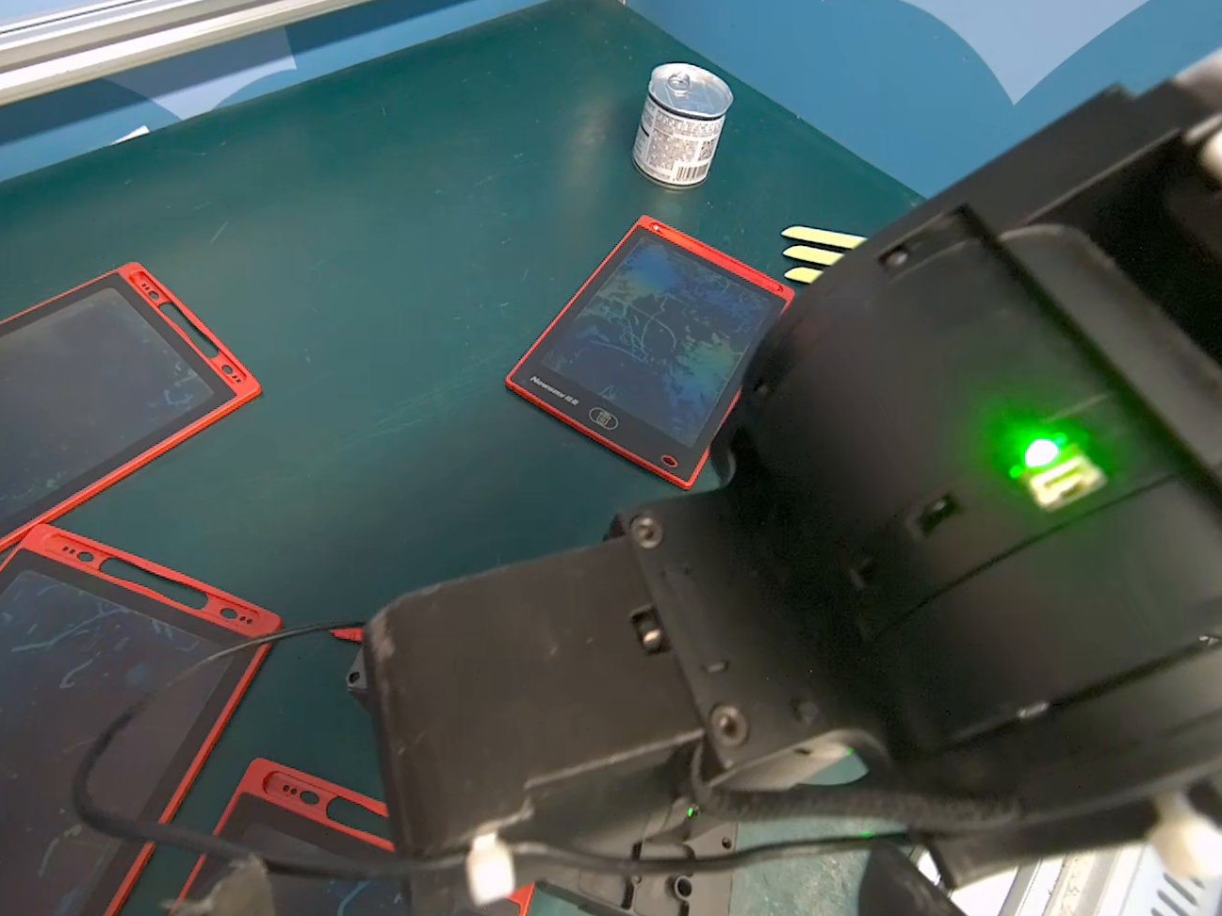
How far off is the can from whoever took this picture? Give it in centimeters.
52.8 cm from the camera.
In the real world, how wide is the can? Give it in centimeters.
I'd put it at 6.8 cm.
